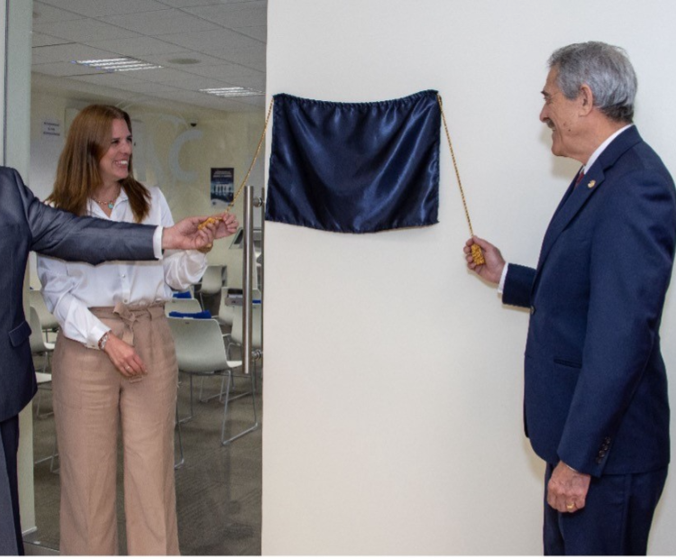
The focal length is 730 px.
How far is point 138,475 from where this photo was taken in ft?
8.45

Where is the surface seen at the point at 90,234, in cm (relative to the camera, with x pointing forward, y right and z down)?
(225, -76, -14)

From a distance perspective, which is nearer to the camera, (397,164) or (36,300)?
(397,164)

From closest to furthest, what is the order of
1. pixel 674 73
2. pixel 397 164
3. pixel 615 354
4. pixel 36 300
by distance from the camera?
pixel 615 354
pixel 674 73
pixel 397 164
pixel 36 300

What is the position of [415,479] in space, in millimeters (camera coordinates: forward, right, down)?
(2605, 276, 715)

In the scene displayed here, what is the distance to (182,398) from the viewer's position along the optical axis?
121 inches

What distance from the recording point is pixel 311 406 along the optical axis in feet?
9.00

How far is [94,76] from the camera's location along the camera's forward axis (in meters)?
2.98

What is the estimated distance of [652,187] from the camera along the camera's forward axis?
64.6 inches

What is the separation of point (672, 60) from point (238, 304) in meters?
1.79

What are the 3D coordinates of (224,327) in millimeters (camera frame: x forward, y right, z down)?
(3123, -486, 207)

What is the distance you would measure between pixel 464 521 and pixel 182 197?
5.39ft

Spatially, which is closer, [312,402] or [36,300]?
[312,402]

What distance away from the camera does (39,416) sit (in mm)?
3258

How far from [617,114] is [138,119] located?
6.36 feet

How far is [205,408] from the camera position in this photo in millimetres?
3016

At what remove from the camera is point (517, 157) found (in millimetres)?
2375

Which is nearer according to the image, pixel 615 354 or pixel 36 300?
pixel 615 354

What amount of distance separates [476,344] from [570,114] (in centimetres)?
94

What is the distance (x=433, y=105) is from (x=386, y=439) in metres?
1.19

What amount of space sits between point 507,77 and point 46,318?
2.46 m

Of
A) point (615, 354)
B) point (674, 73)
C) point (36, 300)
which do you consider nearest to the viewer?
point (615, 354)

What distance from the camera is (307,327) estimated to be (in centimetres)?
273
